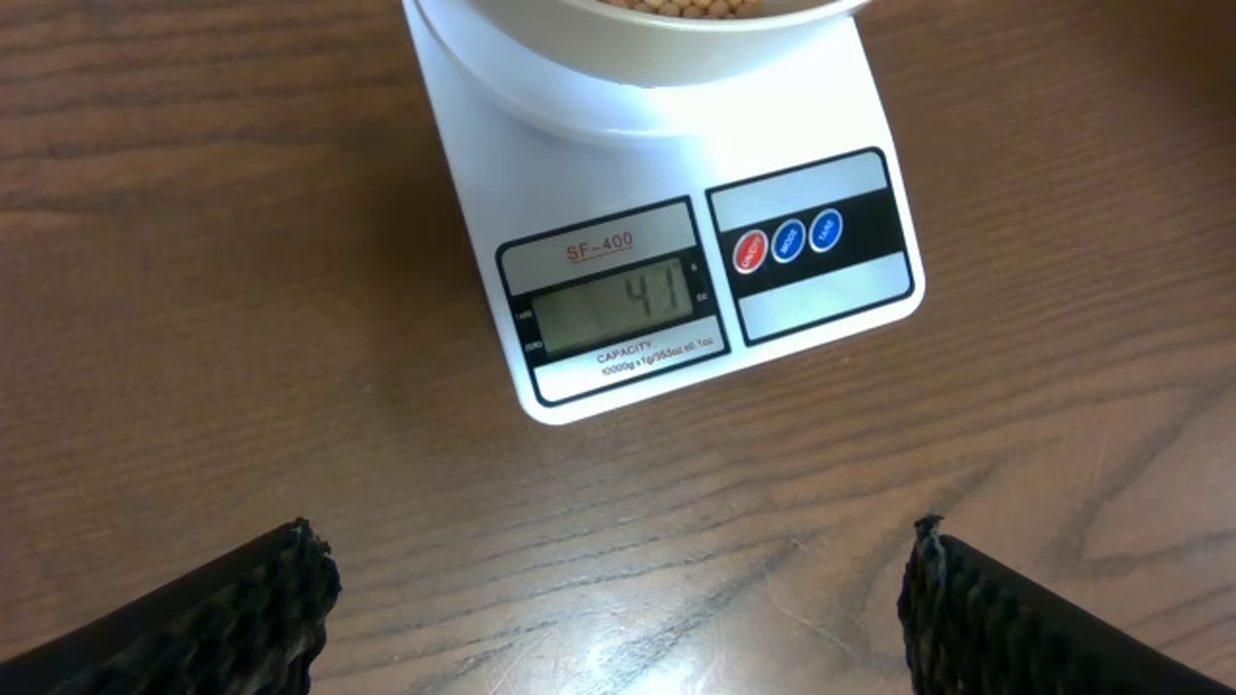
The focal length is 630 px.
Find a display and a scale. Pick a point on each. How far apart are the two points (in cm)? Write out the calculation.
Display: at (632, 300), depth: about 20.8 cm
Scale: at (688, 211), depth: about 21.0 cm
Gap in the image plane: about 3.5 cm
Depth gap = 21.0 - 20.8 = 0.2 cm
Straight-line distance = sqrt(gap in the image plane^2 + depth gap^2) = sqrt(3.5^2 + 0.2^2) = 3.5 cm
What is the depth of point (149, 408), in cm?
20.4
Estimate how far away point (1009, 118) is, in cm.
25.1
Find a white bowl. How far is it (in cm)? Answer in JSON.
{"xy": [642, 49], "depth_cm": 14.1}
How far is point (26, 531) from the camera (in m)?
0.196
